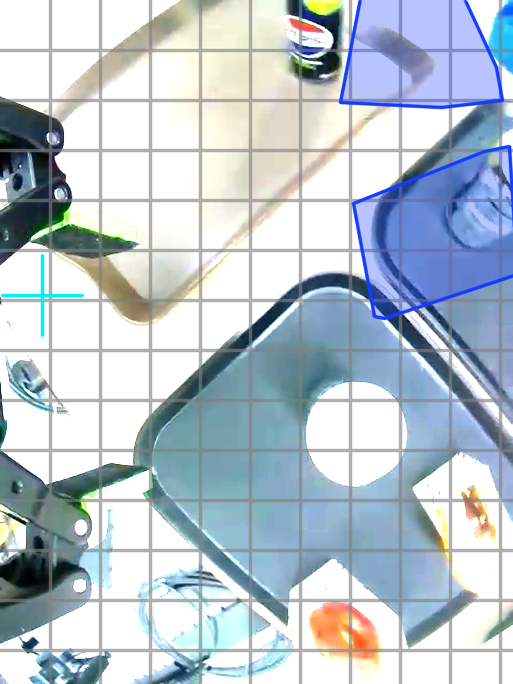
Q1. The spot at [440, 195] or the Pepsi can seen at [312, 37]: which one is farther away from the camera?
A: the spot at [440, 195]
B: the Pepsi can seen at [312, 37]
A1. A: the spot at [440, 195]

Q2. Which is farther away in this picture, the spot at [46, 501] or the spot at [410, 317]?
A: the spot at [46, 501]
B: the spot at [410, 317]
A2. B: the spot at [410, 317]

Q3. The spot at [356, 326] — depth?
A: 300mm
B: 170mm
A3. A: 300mm

